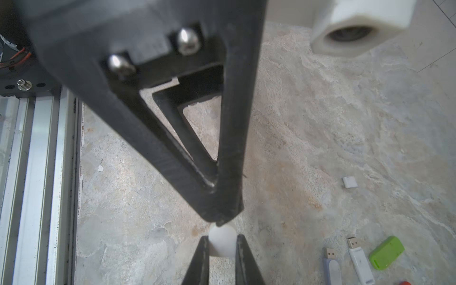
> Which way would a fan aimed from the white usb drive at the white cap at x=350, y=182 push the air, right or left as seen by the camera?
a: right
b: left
a: right
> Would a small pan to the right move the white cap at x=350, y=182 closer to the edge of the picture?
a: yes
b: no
b: no
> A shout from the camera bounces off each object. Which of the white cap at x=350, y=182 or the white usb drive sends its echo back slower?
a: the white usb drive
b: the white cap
b: the white cap
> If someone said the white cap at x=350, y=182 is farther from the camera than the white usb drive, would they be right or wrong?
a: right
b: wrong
a: right
